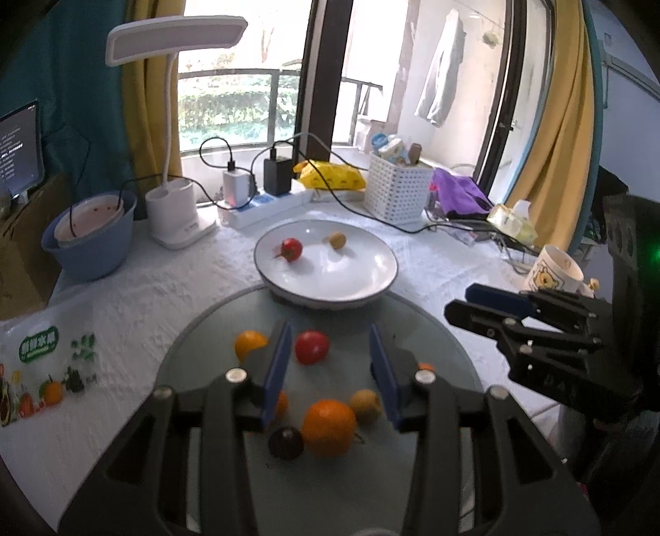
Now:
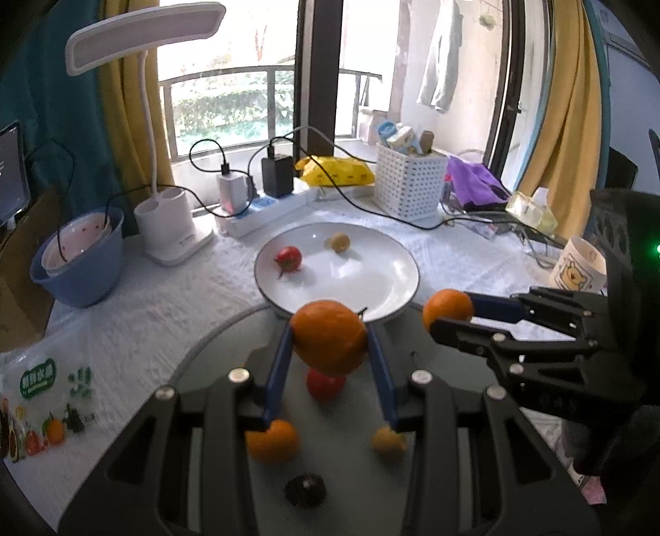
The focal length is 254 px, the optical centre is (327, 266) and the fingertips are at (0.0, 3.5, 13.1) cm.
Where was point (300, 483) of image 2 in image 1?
[280, 434]
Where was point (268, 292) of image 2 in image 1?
[269, 276]
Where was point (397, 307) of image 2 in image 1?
[372, 294]
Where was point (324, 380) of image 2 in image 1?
[309, 348]
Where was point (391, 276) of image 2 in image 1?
[374, 269]
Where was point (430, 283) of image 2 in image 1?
[408, 279]
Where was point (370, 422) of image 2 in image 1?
[349, 388]
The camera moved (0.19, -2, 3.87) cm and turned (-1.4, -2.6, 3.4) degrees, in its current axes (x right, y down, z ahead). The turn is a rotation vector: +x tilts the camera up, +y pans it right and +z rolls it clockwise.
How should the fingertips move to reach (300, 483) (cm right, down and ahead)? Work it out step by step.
Match in image 1: (280, 434)
Lens distortion: too large to triangulate
Depth by eye ≈ 11.2 cm
Right of the camera ≈ -1.7 cm
Down from the camera ≈ 13.3 cm
From the fingertips = (right, down, depth) - fingertips = (-1.7, 13.3, 11.2) - (0.0, 3.5, 13.1) = (-1.7, 9.8, -1.9) cm
Would the fingertips close on that exact spot? no
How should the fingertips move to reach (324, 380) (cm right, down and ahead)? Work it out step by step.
Match in image 1: (309, 348)
Lens distortion: too large to triangulate
Depth by eye ≈ 17.1 cm
Right of the camera ≈ -0.2 cm
Down from the camera ≈ 8.2 cm
From the fingertips = (right, down, depth) - fingertips = (-0.2, 8.2, 17.1) - (0.0, 3.5, 13.1) = (-0.2, 4.7, 4.0) cm
Would the fingertips close on that exact spot? no
